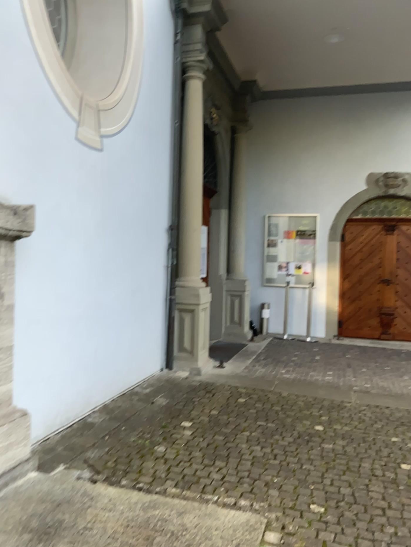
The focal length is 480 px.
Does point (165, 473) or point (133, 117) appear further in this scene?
point (133, 117)

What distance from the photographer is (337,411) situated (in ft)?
15.1

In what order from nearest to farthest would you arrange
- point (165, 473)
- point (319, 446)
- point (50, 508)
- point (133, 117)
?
point (50, 508), point (165, 473), point (319, 446), point (133, 117)

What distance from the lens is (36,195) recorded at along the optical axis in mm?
3224

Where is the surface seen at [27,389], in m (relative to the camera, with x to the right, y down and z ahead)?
(-1.19, 0.78, 3.19)

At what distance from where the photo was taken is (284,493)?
2.89 metres

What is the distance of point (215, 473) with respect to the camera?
310 cm

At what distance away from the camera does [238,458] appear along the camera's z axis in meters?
3.37

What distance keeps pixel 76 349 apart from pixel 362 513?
7.72 ft

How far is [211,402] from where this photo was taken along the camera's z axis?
4.66 meters

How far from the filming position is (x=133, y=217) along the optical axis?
485cm

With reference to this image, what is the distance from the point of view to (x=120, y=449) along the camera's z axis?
3.40 metres

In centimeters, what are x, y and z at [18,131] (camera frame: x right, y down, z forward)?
(-119, -91, 303)

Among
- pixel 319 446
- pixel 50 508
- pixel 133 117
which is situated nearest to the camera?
pixel 50 508

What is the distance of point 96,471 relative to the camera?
3023 mm

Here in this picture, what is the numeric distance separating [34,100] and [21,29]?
0.42 meters

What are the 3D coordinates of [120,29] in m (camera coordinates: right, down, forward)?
(-0.82, -2.36, 4.57)

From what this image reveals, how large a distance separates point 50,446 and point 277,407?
2217mm

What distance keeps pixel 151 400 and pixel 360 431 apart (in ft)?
6.29

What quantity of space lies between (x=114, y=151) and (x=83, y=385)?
6.87ft

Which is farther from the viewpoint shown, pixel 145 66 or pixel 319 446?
pixel 145 66

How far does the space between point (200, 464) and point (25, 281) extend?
66.4 inches

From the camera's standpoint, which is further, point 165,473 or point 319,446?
point 319,446
